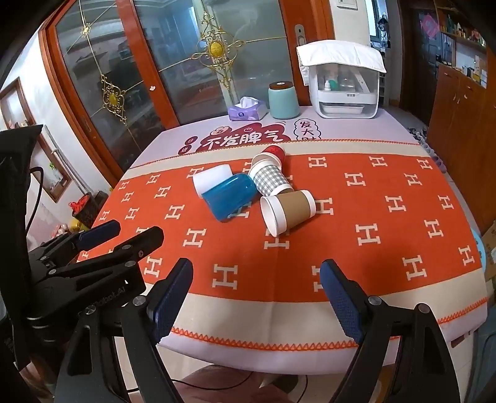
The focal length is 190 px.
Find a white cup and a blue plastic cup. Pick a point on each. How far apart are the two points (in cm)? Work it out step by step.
White cup: at (207, 179), depth ≈ 43.2 cm
Blue plastic cup: at (236, 191), depth ≈ 39.4 cm
Gap across the image ≈ 8.0 cm
Depth gap = 43.2 − 39.4 = 3.8 cm
Total distance = √(gap across the image² + depth gap²) = √(8.0² + 3.8²) = 8.9 cm
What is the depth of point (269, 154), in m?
0.415
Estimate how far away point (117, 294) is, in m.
0.079
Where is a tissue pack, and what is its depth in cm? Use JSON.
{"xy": [250, 108], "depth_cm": 68.9}
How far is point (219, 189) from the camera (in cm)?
38.8
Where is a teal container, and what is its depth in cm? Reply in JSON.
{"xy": [283, 99], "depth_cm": 60.9}
